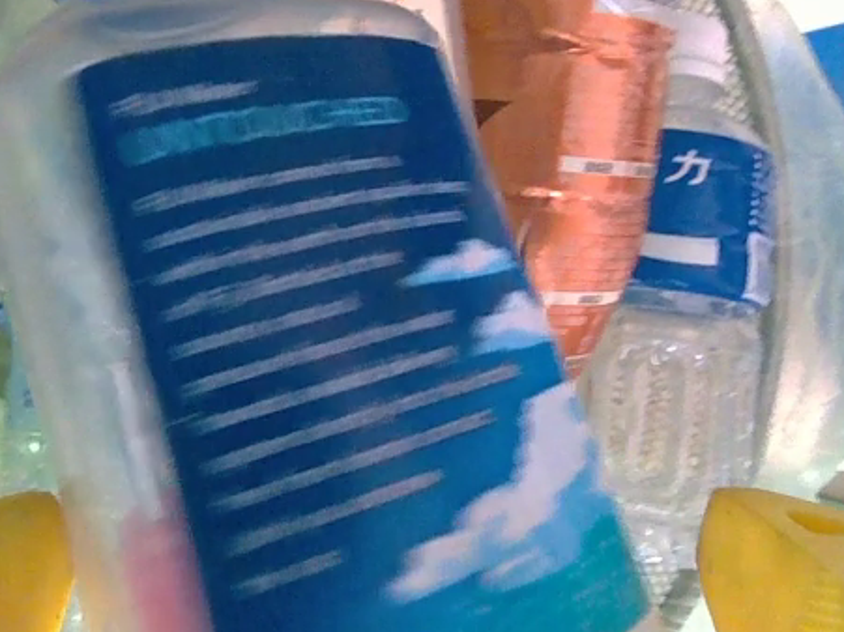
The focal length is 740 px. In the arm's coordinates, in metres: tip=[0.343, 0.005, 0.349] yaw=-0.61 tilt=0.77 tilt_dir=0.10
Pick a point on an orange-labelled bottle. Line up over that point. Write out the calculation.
Orange-labelled bottle: at (567, 88)
Where the gripper would land: (383, 528)
Offset right in the picture ≈ 0.069 m
Offset up in the picture ≈ 0.071 m
Picture right, in the arm's axes = (cos(yaw), sin(yaw)) = (cos(-0.61), sin(-0.61)) = (0.820, -0.573)
Picture up, in the arm's axes = (-sin(yaw), cos(yaw)) = (0.573, 0.820)
Move = offset right × picture right + offset up × picture up = 0.069 × (0.820, -0.573) + 0.071 × (0.573, 0.820) = (0.097, 0.019) m
Goal = tip + move = (0.343, 0.005) + (0.097, 0.019) = (0.440, 0.024) m
Distance to move = √(0.097² + 0.019²) = 0.099 m
Lined up before the move (within 0.02 m)? 0.099 ≥ 0.02, so no
